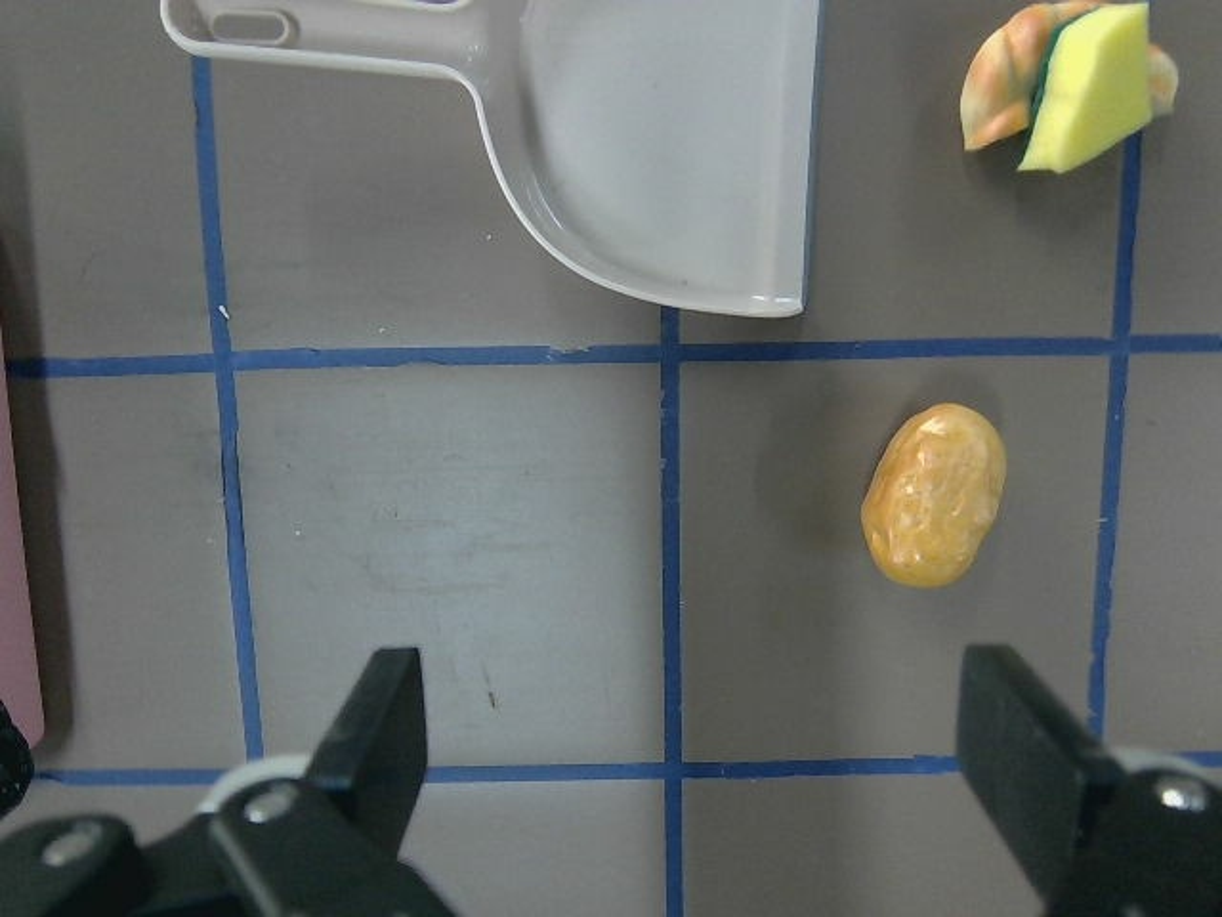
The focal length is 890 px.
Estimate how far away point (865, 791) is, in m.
0.51
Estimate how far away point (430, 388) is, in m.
0.48
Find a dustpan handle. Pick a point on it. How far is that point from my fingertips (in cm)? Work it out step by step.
Where the fingertips would meet: at (690, 672), depth: about 15.9 cm
Dustpan handle: at (375, 37), depth: about 40.5 cm
Ahead = object depth - fingertip depth = 40.5 - 15.9 = 24.6 cm
Right of the fingertips: about -12.6 cm
Down from the fingertips: about -22.8 cm
Straight-line distance = sqrt(ahead^2 + right^2 + down^2) = sqrt(24.6^2 + (-12.6)^2 + (-22.8)^2) = 35.8 cm
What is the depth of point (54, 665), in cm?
50.1
